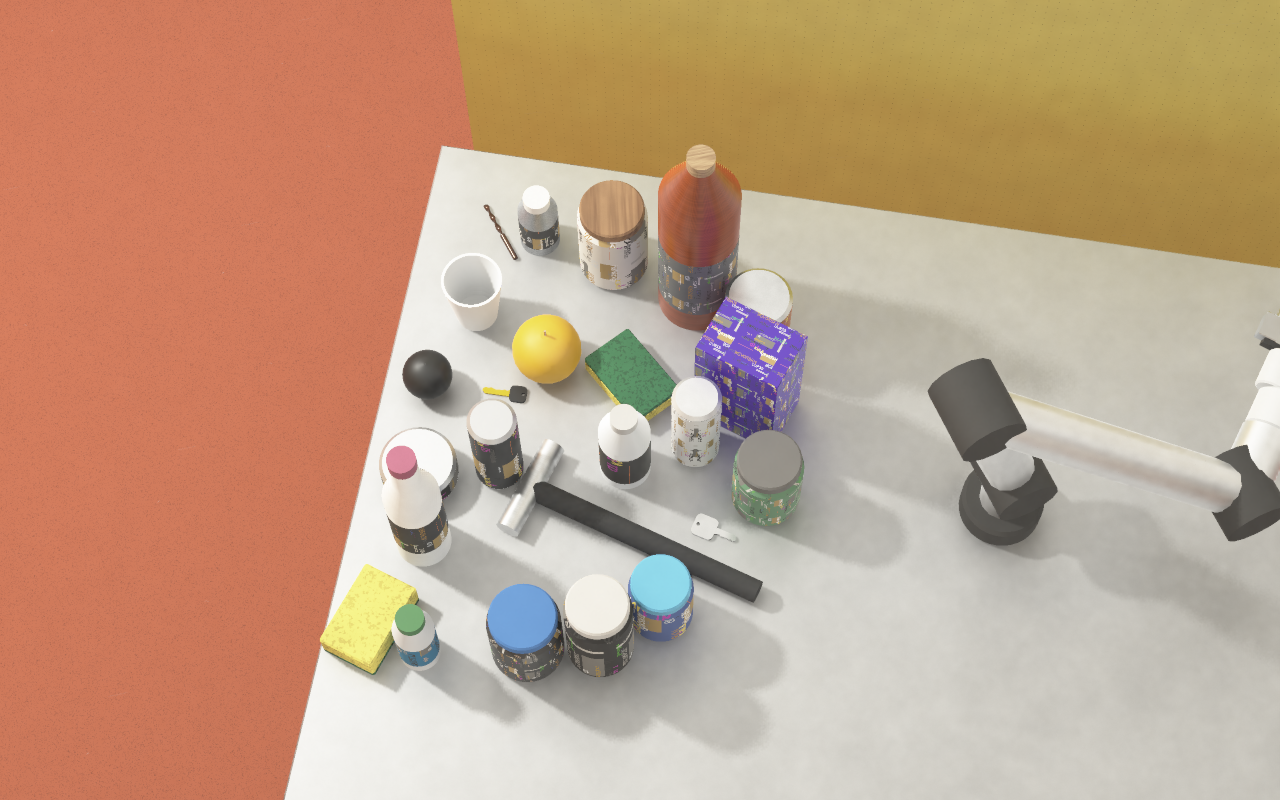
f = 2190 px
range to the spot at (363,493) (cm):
240
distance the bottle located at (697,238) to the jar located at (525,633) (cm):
45
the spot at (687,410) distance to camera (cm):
229
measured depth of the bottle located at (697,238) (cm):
228
